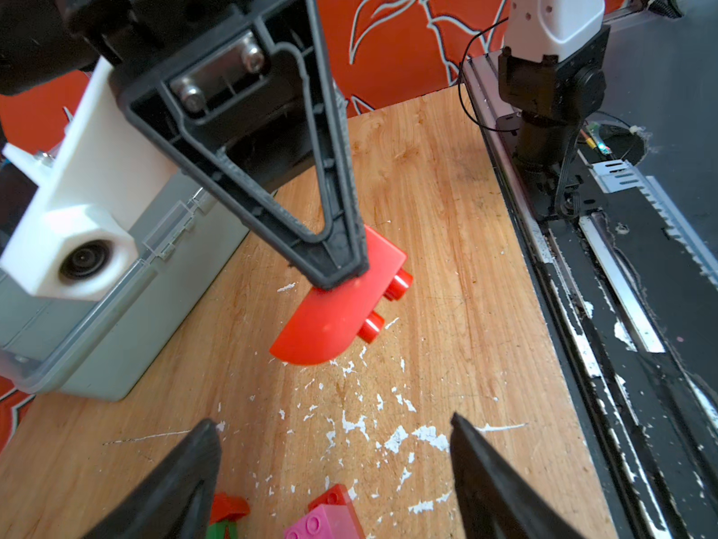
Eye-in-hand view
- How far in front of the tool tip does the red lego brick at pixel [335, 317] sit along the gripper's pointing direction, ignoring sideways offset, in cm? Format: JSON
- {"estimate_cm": 1.6}
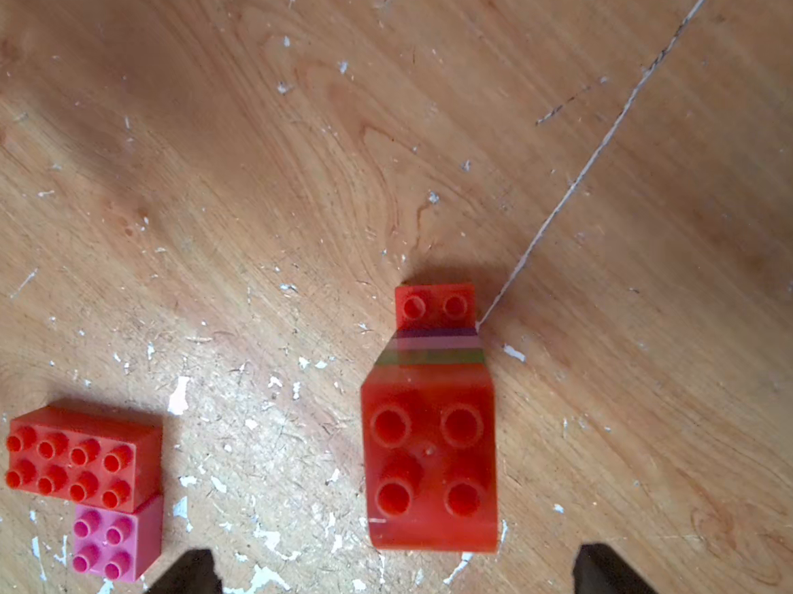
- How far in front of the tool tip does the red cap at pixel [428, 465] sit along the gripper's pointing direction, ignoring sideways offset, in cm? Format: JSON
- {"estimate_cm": 1.7}
